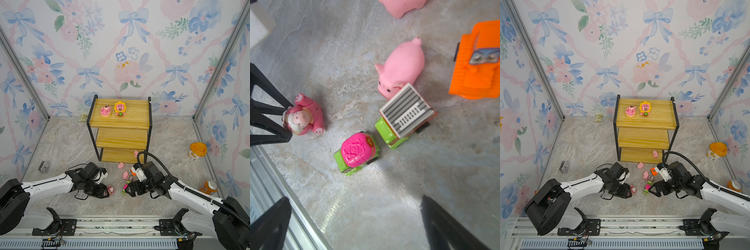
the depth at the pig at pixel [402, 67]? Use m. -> About 0.12 m.
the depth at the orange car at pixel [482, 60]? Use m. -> About 0.10 m.
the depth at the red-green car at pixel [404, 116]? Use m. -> About 0.10 m.
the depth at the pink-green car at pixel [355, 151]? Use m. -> About 0.12 m.
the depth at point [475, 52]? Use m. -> About 0.09 m.
